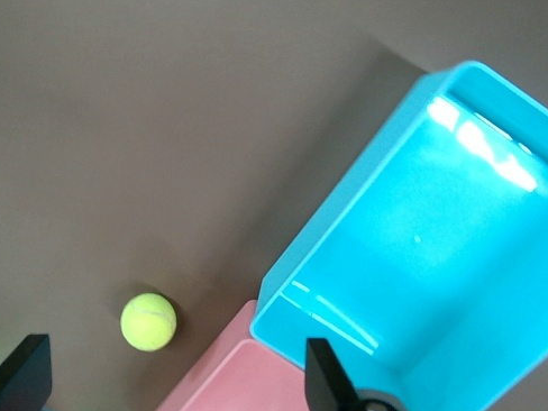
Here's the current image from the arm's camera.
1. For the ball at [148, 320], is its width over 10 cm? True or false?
False.
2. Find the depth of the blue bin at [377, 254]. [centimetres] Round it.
Around 50 cm.
